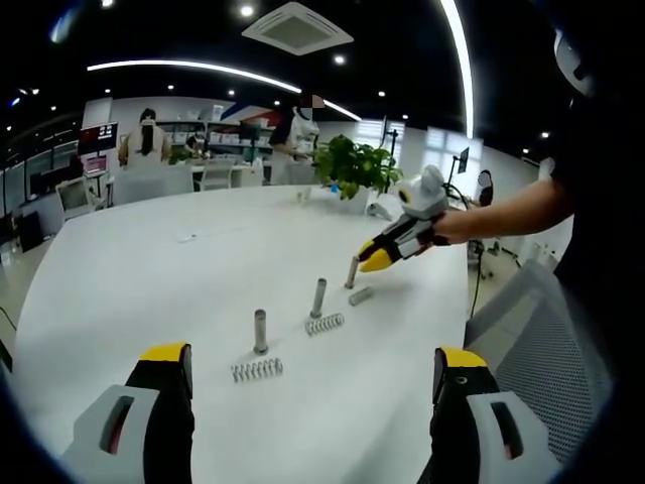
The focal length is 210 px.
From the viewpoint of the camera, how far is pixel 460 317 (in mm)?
309

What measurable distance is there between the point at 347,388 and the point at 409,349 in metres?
0.107

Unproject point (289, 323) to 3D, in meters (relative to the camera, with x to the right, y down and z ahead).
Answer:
(-0.037, 0.095, 0.264)

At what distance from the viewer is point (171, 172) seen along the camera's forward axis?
3.006 feet

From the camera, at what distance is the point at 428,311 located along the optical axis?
1.055 ft

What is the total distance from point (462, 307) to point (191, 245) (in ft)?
1.916

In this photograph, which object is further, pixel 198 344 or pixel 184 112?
pixel 184 112

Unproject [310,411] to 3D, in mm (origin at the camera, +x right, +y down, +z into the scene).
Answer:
(-7, 148, 155)

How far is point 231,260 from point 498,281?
3.679m

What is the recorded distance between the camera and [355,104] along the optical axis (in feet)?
13.715

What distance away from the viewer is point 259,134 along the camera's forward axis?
11.695 feet

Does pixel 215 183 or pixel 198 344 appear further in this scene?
pixel 215 183

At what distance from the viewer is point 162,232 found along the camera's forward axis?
18.00 inches

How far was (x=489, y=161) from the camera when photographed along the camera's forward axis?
325.8 centimetres

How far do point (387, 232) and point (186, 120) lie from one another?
5076 mm

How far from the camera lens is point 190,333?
0.212 meters

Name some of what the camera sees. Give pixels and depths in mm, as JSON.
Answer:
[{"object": "potted plant", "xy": [353, 167], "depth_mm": 812}]

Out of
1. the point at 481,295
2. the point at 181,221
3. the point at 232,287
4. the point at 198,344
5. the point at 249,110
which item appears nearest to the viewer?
the point at 198,344
